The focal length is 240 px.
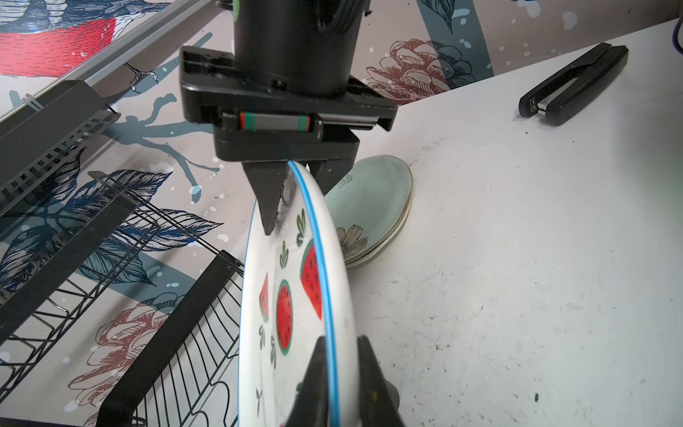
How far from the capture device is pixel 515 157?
0.978 feet

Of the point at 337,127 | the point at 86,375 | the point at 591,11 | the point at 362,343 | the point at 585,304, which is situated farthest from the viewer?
the point at 86,375

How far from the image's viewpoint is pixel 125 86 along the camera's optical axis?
50.6cm

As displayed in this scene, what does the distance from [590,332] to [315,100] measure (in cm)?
24.0

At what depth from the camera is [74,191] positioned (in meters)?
0.471

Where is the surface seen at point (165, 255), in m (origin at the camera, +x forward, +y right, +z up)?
(0.570, -0.412, -0.091)

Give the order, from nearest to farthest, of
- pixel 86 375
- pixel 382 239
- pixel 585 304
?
1. pixel 585 304
2. pixel 382 239
3. pixel 86 375

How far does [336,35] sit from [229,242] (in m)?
0.652

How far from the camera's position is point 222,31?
0.618 metres

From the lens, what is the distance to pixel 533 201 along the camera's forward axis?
0.255 meters

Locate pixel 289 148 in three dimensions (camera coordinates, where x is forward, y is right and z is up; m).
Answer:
(0.115, -0.025, 0.029)

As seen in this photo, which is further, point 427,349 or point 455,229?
point 455,229

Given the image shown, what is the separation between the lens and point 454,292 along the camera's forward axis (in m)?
0.247

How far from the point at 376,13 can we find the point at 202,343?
66.4 centimetres

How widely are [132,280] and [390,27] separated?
746mm

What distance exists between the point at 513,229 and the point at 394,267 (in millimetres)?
132

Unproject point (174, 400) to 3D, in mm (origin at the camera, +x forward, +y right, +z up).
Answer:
(374, -253, -264)

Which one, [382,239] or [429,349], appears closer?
[429,349]

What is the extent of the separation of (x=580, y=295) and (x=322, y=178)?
0.219 m

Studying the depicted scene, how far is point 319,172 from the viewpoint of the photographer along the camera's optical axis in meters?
0.140

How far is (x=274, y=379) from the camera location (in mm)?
162

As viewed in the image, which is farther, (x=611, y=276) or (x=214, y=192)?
(x=214, y=192)

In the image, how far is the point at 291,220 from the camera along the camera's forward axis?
0.160 m
